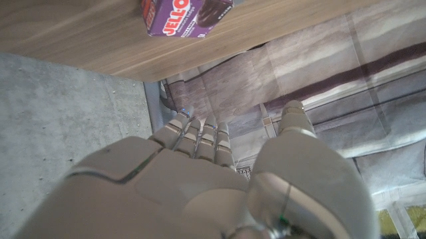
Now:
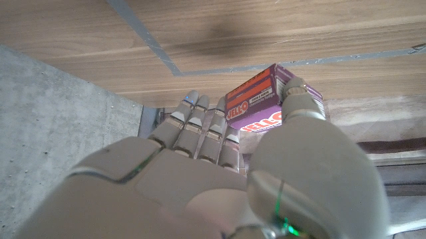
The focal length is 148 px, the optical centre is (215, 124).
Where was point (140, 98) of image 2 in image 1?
[137, 74]
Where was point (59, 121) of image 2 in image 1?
[68, 123]
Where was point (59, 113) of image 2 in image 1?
[63, 114]
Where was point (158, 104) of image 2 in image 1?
[158, 76]
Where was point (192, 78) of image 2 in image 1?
hidden
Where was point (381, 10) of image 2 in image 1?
out of view
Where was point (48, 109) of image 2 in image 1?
[49, 113]
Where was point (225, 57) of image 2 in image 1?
out of view
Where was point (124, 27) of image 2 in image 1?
out of view
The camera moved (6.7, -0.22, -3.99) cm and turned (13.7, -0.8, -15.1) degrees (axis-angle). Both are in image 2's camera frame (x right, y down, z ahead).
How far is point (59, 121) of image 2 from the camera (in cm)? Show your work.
In image 1: (68, 123)
Lens distortion: small
Corrected for the turn = (68, 123) rotated by (-13.7, 0.8, 15.1) degrees = (73, 120)
Shift in x = 73 − 59 = 14 px
Pixels from centre = 73 − 215 = -142 px
Depth = (focal length × move right − pixels from centre × move ahead) / shift = (148 × 6.7 − (-142) × (-3.99)) / 14 = (991.6 − 566.58) / 14 = 425.02 / 14 = 30.4 cm
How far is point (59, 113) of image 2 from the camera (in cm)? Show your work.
In image 1: (63, 114)
Lens distortion: small
Corrected for the turn = (63, 114) rotated by (-13.7, 0.8, 15.1) degrees = (73, 111)
Shift in x = 73 − 59 = 14 px
Pixels from centre = 73 − 215 = -142 px
Depth = (focal length × move right − pixels from centre × move ahead) / shift = (148 × 6.7 − (-142) × (-3.99)) / 14 = (991.6 − 566.58) / 14 = 425.02 / 14 = 30.4 cm
